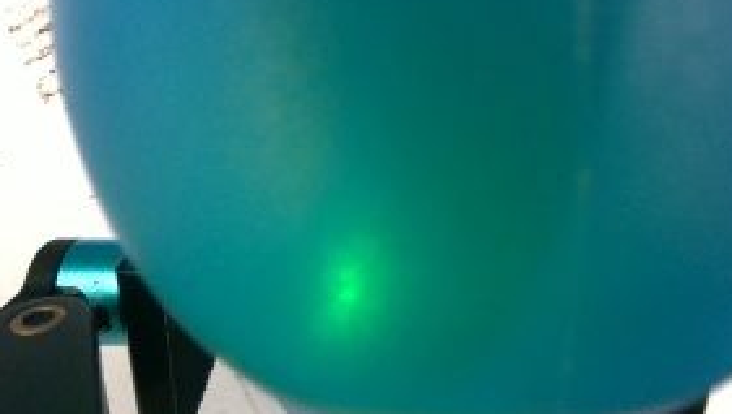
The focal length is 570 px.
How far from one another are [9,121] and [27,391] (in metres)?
0.196

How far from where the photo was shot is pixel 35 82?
0.723 ft

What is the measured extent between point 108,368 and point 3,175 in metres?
0.087

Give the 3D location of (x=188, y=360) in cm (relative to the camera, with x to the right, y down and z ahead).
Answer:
(-2.8, 2.4, 8.8)

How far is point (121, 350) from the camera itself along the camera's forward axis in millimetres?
178

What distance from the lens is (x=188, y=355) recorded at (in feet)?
0.289

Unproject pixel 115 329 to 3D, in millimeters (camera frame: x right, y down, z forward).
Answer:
(-37, 18, 83)

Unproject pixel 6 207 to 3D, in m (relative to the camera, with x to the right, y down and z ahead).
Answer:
(-0.130, 0.000, 0.198)

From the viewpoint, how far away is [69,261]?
3.28 inches

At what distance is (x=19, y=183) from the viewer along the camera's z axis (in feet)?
0.662

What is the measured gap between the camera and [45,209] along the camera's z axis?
0.649 ft

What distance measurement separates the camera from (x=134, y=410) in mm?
172

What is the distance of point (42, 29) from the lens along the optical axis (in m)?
0.232

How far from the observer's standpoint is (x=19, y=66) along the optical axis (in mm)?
223
